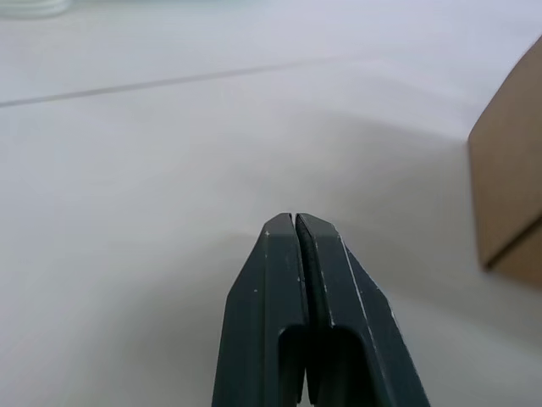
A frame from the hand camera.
In this image, the depth of point (237, 236) is roughly 4.2 inches.
Of point (466, 226) and point (461, 131), the one sitting further away is point (461, 131).
Comparing point (185, 298) with point (329, 287), the object at greater depth is point (185, 298).
Of point (236, 281) and point (456, 186), the lower depth value goes to point (236, 281).
